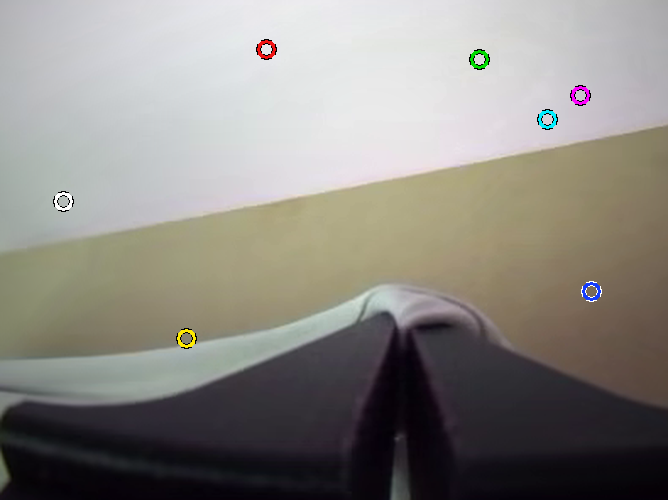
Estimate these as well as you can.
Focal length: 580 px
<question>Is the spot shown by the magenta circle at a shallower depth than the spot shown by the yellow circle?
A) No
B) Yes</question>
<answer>B</answer>
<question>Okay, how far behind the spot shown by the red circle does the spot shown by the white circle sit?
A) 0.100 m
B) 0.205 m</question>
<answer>B</answer>
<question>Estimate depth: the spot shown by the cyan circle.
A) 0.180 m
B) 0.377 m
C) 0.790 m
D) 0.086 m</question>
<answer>B</answer>
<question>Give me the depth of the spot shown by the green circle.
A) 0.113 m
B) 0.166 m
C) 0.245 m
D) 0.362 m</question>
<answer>D</answer>
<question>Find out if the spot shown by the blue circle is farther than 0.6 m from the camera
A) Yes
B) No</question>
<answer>B</answer>
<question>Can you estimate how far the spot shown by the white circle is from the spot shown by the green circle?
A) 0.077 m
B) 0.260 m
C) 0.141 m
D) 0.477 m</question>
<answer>D</answer>
